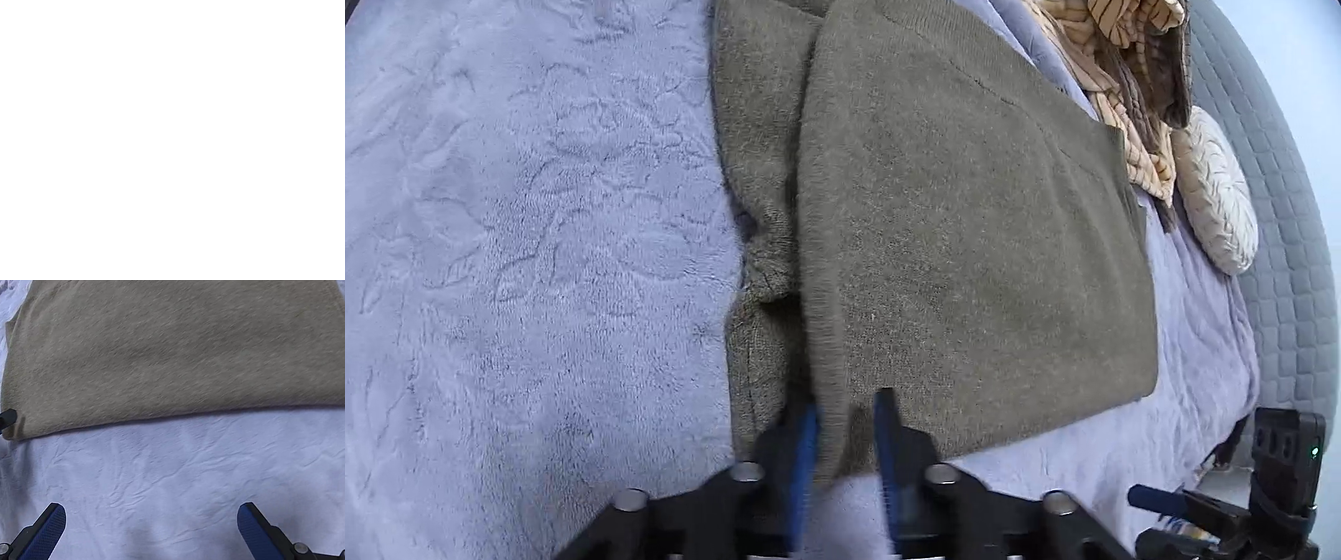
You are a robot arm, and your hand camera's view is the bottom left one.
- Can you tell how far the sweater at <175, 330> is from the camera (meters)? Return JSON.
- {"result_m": 0.160}
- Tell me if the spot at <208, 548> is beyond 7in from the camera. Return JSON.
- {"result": false}
